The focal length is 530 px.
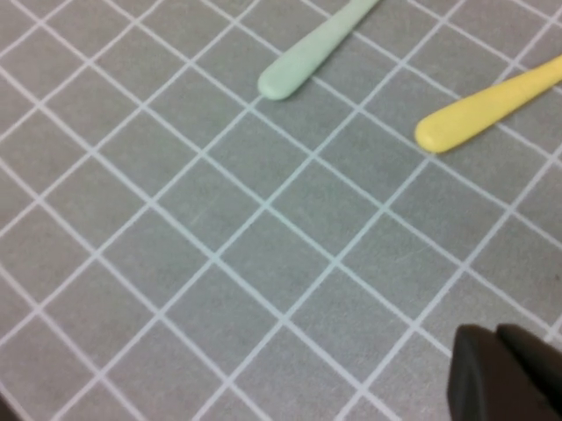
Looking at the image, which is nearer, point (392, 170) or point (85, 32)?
point (392, 170)

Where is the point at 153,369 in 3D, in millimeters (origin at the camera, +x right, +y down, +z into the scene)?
(-58, 68, 248)

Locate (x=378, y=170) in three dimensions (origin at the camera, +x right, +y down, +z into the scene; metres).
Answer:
(0.052, -0.027, 0.277)

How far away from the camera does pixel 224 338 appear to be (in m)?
0.251

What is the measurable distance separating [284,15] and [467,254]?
6.86 inches

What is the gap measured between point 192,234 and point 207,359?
0.063 metres

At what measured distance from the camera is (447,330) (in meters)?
0.246

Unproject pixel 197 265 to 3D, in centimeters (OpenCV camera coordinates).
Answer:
(-4.1, 2.1, 26.5)

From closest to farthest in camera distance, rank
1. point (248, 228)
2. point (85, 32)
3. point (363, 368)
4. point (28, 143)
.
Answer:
point (363, 368)
point (248, 228)
point (28, 143)
point (85, 32)

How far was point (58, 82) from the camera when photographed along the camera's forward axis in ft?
1.018

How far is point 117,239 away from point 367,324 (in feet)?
0.434

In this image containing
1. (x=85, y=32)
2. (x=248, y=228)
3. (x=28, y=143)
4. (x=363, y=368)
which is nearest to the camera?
(x=363, y=368)

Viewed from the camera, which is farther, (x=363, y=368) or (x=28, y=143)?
(x=28, y=143)

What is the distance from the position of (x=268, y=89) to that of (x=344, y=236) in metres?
0.092

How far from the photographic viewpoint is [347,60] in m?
0.303

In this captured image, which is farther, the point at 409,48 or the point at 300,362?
the point at 409,48

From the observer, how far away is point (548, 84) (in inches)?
11.20

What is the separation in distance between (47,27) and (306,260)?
21.5cm

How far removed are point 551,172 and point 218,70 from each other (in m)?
0.186

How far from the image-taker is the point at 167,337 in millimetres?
253

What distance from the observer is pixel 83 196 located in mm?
283

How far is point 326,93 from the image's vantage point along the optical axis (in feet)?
0.971

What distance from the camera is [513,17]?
306mm
